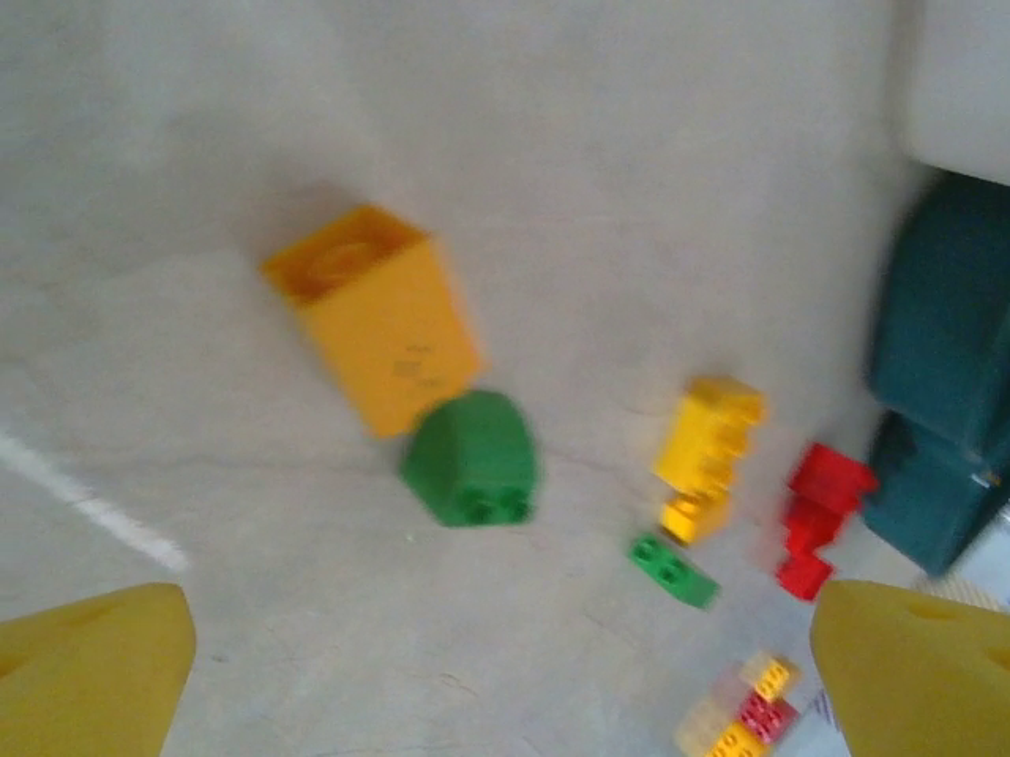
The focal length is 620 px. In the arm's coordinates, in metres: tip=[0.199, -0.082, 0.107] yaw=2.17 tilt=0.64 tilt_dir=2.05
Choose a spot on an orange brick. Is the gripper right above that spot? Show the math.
Orange brick: at (379, 324)
Spot straight below the gripper: (283, 375)
Offset right in the image ≈ 0.013 m
Offset up in the image ≈ 0.023 m
Image right, in the arm's axes = (cos(yaw), sin(yaw)) = (cos(2.17), sin(2.17)) = (-0.564, 0.826)
Image up, in the arm's axes = (-sin(yaw), cos(yaw)) = (-0.826, -0.564)
Move = offset right × image right + offset up × image up = 0.013 × (-0.564, 0.826) + 0.023 × (-0.826, -0.564) = (-0.026, -0.002) m
Target = tip + move = (0.199, -0.082) + (-0.026, -0.002) = (0.173, -0.084) m
Length of the move = √((-0.026)² + (-0.002)²) = 0.026 m
Lined up (within 0.02 m)? 0.026 ≥ 0.02, so no
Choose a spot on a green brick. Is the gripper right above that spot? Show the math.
Green brick: at (472, 461)
Spot straight below the gripper: (283, 375)
Offset right in the image ≈ 0.039 m
Offset up in the image ≈ -0.028 m
Image right, in the arm's axes = (cos(yaw), sin(yaw)) = (cos(2.17), sin(2.17)) = (-0.564, 0.826)
Image up, in the arm's axes = (-sin(yaw), cos(yaw)) = (-0.826, -0.564)
Move = offset right × image right + offset up × image up = 0.039 × (-0.564, 0.826) + (-0.028) × (-0.826, -0.564) = (0.001, 0.048) m
Target = tip + move = (0.199, -0.082) + (0.001, 0.048) = (0.200, -0.034) m
Length of the move = √(0.001² + 0.048²) = 0.048 m
Lined up (within 0.02 m)? 0.048 ≥ 0.02, so no
